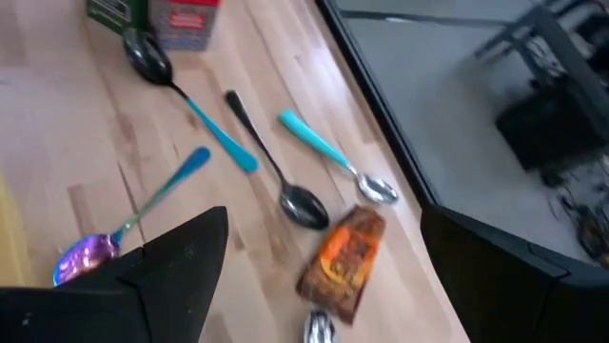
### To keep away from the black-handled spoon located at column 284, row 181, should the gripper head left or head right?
right

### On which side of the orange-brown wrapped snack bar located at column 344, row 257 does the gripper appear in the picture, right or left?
left

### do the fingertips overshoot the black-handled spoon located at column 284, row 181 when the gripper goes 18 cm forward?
nope

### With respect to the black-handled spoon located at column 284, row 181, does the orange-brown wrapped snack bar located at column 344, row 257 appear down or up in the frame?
down

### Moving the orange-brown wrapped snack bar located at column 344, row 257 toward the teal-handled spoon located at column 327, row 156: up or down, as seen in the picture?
up

